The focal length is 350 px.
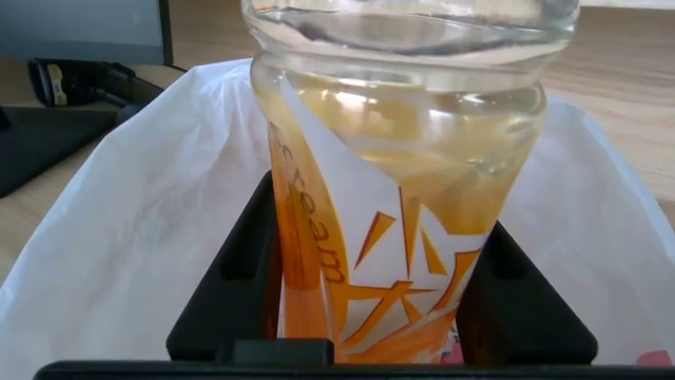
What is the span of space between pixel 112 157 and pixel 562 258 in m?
0.190

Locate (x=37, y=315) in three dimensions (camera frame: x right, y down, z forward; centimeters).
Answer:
(-8.5, 3.5, 9.8)

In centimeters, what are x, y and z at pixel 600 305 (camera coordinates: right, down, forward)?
(11.5, 5.0, 15.2)

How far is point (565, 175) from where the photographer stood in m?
0.143

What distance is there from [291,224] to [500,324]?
5.0 cm

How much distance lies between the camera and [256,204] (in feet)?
0.331

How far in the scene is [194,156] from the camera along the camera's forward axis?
153mm

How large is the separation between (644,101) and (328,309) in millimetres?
361

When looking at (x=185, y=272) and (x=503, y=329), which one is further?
(x=185, y=272)

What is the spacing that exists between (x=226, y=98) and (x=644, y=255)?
0.600ft

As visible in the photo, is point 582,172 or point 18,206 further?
point 18,206

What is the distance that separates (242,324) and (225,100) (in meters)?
0.111

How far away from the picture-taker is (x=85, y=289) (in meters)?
0.112

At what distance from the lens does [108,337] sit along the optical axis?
119mm

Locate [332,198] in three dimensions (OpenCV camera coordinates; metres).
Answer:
(-0.001, 0.002, 0.073)

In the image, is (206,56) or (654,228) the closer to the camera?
(654,228)

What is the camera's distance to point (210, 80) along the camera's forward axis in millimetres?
149

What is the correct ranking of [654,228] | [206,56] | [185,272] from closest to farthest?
1. [654,228]
2. [185,272]
3. [206,56]

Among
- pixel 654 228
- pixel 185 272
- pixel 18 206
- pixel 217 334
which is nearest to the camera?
pixel 217 334

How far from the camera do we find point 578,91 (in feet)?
1.032

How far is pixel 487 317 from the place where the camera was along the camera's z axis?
75 millimetres

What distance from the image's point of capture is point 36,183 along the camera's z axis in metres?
0.317

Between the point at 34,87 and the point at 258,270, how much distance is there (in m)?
0.556
